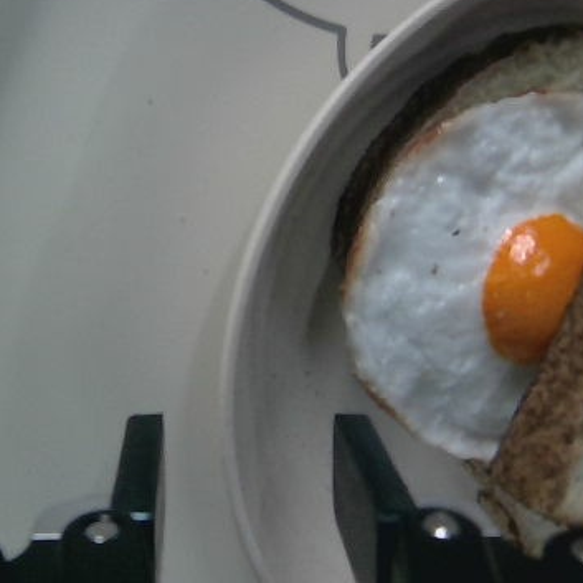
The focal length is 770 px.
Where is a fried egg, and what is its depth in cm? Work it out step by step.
Pixel: (471, 251)
Endpoints: (391, 410), (550, 92)
Apparent size = √((550 − 391)² + (410 − 92)²) = 356 px
True size ≈ 8.2 cm
Distance = focal length × true size ÷ apparent size = 770 × 8.2 ÷ 356 = 17.7 cm
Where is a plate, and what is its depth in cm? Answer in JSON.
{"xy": [288, 369], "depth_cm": 21.0}
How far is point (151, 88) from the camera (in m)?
0.188
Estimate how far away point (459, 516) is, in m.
0.114
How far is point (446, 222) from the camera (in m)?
0.174
